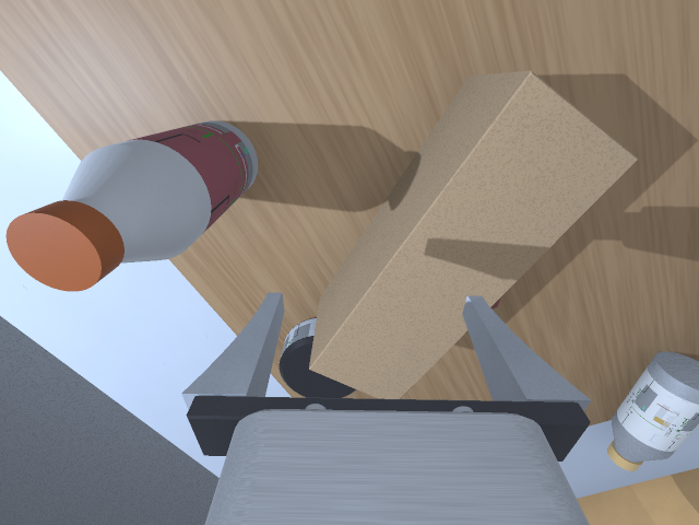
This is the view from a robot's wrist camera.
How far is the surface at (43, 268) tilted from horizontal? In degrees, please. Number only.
0
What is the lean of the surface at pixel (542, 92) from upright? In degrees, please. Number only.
90
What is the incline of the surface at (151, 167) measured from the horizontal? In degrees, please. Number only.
64
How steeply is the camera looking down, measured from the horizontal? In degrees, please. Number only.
62
